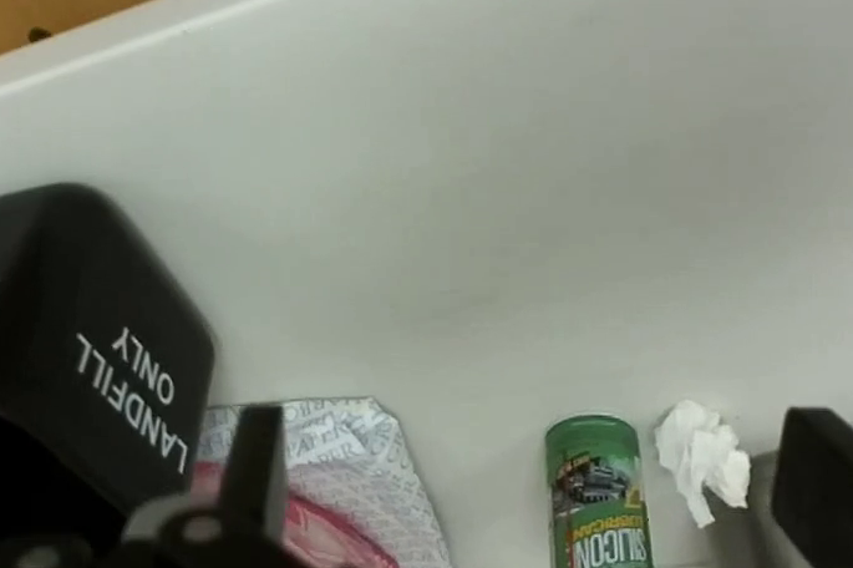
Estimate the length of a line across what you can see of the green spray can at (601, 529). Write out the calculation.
True size ≈ 6.2 cm
Opposite edges: (551, 532), (649, 527)
Size in pixels = sqrt((649 - 551)^2 + (532 - 527)^2) = 98 px
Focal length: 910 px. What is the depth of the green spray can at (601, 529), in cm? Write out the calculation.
Depth = focal length * true size / size in pixels = 910 * 6.2 / 98 = 57.6 cm
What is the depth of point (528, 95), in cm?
43.9
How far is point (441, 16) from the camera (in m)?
0.411
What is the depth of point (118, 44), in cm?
44.3
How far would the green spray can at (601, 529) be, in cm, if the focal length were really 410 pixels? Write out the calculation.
Depth = focal length * true size / size in pixels = 410 * 6.2 / 98 = 25.9 cm
